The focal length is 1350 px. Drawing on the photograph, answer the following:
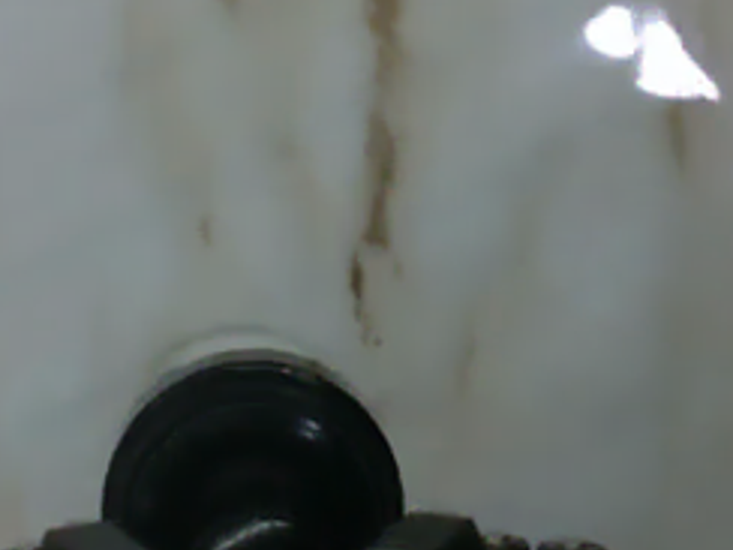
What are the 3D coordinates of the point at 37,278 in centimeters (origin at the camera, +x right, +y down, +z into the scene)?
(-9.6, 0.1, 39.2)

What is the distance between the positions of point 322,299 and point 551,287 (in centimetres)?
6.8

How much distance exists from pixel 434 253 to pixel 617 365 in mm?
64

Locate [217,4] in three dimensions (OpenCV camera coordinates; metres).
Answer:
(-0.044, -0.080, 0.397)

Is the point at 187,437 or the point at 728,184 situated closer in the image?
the point at 187,437

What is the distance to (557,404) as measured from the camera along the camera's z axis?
41.1cm

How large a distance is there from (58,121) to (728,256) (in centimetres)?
20.4

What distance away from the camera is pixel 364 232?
403 millimetres

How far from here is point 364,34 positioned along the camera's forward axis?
402mm

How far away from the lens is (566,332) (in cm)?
41.1

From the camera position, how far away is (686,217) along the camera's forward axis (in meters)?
0.41

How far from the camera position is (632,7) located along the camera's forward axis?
41.2 cm

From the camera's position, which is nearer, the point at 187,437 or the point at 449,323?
the point at 187,437

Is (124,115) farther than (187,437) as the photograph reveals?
Yes

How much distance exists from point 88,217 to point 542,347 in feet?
0.46

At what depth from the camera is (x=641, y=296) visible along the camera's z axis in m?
0.41

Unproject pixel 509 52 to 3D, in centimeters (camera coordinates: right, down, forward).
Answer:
(4.3, -6.7, 40.7)

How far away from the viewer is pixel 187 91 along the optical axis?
39.6 centimetres

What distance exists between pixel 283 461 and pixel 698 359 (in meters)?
0.19

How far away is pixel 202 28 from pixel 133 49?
21mm

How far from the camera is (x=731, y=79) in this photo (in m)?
0.42
